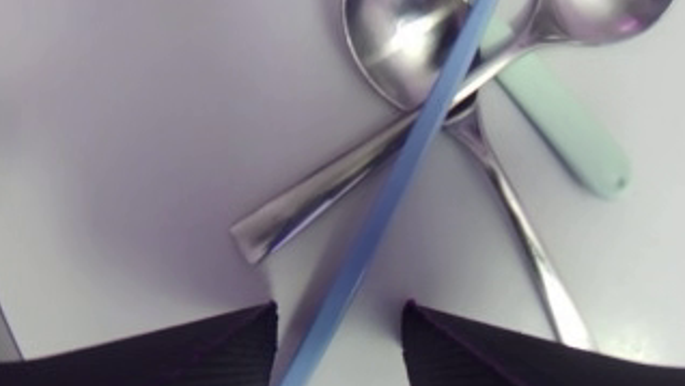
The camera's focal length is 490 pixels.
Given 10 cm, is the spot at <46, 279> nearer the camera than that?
no
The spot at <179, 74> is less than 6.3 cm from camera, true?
no
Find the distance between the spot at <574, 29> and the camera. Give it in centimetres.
9.9 cm
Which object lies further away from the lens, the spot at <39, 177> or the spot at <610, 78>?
the spot at <39, 177>
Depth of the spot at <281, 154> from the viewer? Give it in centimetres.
11.6 cm
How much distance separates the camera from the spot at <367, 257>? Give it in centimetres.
11.0 cm
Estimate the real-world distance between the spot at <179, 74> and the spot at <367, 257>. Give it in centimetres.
6.6 cm
